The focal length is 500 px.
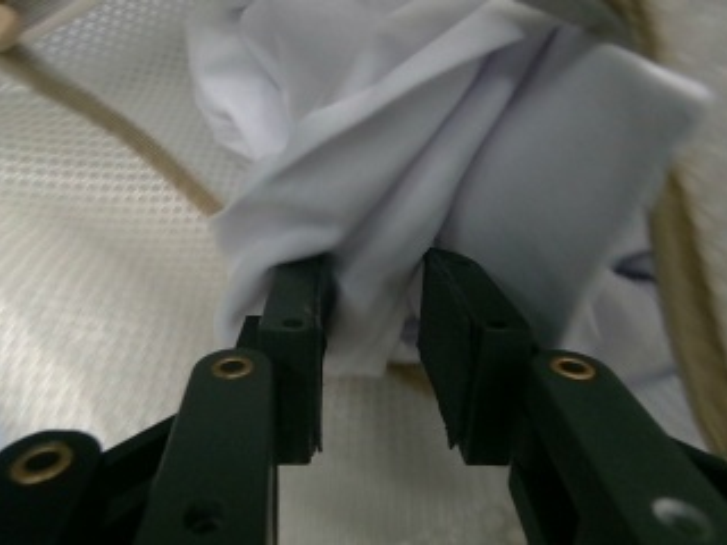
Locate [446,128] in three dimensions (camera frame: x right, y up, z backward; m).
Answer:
(0.015, 0.027, -0.094)

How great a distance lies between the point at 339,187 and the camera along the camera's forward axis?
3.68 inches

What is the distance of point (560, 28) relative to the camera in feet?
0.277

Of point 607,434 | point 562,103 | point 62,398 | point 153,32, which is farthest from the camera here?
point 153,32

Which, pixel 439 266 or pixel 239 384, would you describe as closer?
pixel 239 384

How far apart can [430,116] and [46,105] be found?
140 millimetres

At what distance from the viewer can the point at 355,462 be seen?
0.442ft

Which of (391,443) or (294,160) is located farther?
(391,443)

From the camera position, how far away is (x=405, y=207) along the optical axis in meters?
0.098

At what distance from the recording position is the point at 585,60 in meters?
0.081

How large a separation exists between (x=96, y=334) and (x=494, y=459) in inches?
4.70

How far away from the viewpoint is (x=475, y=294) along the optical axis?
8.4 centimetres

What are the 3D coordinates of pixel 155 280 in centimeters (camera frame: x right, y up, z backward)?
(-6.7, -0.3, -15.4)

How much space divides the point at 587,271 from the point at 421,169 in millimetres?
35

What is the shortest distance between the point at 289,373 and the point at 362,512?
0.086 metres

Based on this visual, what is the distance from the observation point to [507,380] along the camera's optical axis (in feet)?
0.246

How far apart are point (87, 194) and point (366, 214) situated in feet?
0.361

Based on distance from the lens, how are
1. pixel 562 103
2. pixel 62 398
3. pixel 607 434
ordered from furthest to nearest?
pixel 62 398 → pixel 562 103 → pixel 607 434

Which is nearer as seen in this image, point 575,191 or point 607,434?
point 607,434

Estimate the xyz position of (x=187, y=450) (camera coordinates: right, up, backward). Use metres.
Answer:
(-0.019, -0.019, -0.052)

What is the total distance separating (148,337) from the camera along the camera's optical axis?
0.145 metres

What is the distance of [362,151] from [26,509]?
0.237 ft

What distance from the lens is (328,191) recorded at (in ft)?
0.308
